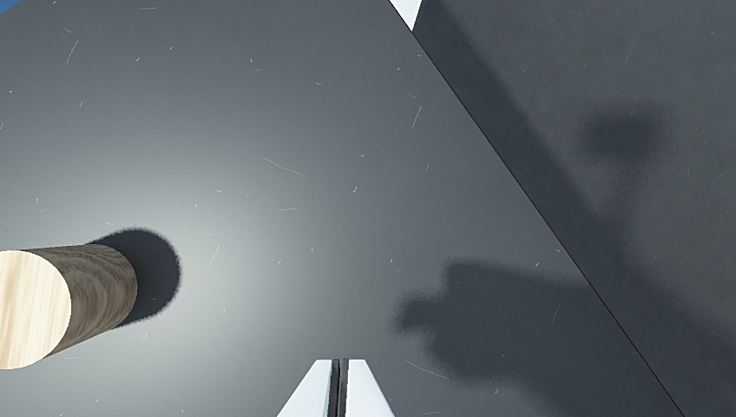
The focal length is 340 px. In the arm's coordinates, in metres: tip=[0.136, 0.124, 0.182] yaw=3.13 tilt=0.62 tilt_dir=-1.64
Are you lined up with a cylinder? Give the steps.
Cylinder: at (60, 299)
Going straight down, the gripper lands at: (346, 296)
Error right in the image ≈ -0.145 m
Error up in the image ≈ 0.012 m
Image right, in the arm's axes = (cos(yaw), sin(yaw)) = (cos(3.13), sin(3.13)) = (-1.000, 0.012)
Image up, in the arm's axes = (-sin(yaw), cos(yaw)) = (-0.012, -1.000)
Move = error right × image right + error up × image up = -0.145 × (-1.000, 0.012) + 0.012 × (-0.012, -1.000) = (0.145, -0.014) m
Target = tip + move = (0.136, 0.124) + (0.145, -0.014) = (0.281, 0.110) m
Distance to move = √(0.145² + (-0.014)²) = 0.146 m
Lined up (within 0.02 m)? 0.146 ≥ 0.02, so no
